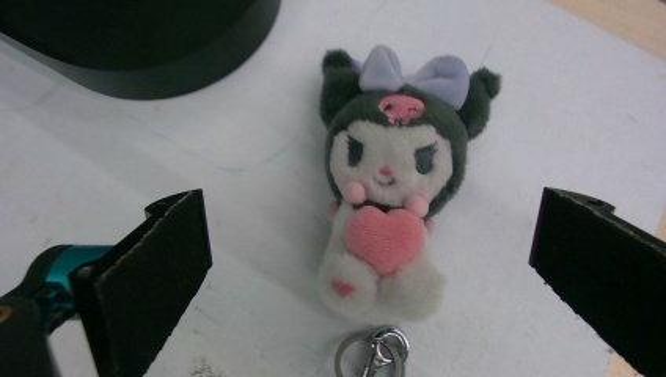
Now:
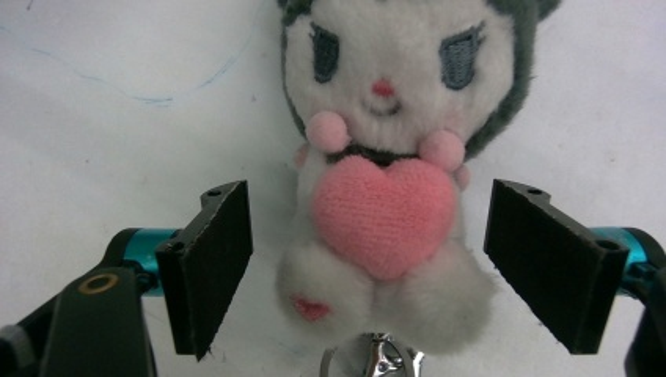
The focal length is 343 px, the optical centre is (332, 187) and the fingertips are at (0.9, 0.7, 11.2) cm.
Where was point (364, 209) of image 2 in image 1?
[375, 231]
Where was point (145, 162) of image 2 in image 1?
[220, 210]
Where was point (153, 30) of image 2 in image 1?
[235, 126]
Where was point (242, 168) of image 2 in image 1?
[285, 217]
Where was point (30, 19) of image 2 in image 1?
[157, 115]
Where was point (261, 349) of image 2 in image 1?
[290, 349]
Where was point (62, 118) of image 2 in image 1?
[166, 177]
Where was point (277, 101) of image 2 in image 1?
[313, 175]
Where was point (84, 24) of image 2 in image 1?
[190, 120]
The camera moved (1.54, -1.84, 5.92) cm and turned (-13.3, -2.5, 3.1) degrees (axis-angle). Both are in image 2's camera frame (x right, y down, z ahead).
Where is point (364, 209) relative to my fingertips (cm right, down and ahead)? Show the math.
Match in image 1: (375, 231)
Lens distortion: small
Without the rotation = (375, 231) rotated by (13.3, 2.5, -3.1) degrees = (390, 148)
Parallax in y = 148 - 209 = -61 px
Pixels from centre = 148 - 187 = -39 px
Depth = (focal length · move down - pixels from centre · move ahead) / parallax = (343 · (-1.84) - (-39) · 5.92) / (-61) = (-631.12 - (-230.88)) / (-61) = -400.24 / (-61) = 6.6 cm
Right of the camera = (x - centre x) · depth / focal length = (364 - 332) · 6.6 / 343 = 0.6 cm
Down from the camera = (y - centre y) · depth / focal length = (209 - 187) · 6.6 / 343 = 0.4 cm
From the fingertips = (right, down, depth) - fingertips = (0.6, 0.4, 6.6) - (0.9, 0.7, 11.2) = (-0.3, -0.3, -4.6) cm
Between the fingers? maybe
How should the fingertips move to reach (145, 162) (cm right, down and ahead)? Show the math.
Match in image 1: (220, 210)
Lens distortion: small
Without the rotation = (220, 210) rotated by (13.3, 2.5, -3.1) degrees = (235, 136)
Parallax in x = 235 - 145 = 90 px
Pixels from centre = 235 - 332 = -97 px
Depth = (focal length · move right - pixels from centre · move ahead) / parallax = (343 · 1.54 - (-97) · 5.92) / 90 = (528.22 - (-574.24)) / 90 = 1102.46 / 90 = 12.2 cm
Right of the camera = (x - centre x) · depth / focal length = (145 - 332) · 12.2 / 343 = -6.7 cm
Down from the camera = (y - centre y) · depth / focal length = (162 - 187) · 12.2 / 343 = -0.9 cm
From the fingertips = (right, down, depth) - fingertips = (-6.7, -0.9, 12.2) - (0.9, 0.7, 11.2) = (-7.6, -1.6, 1.0) cm
Between the fingers? no
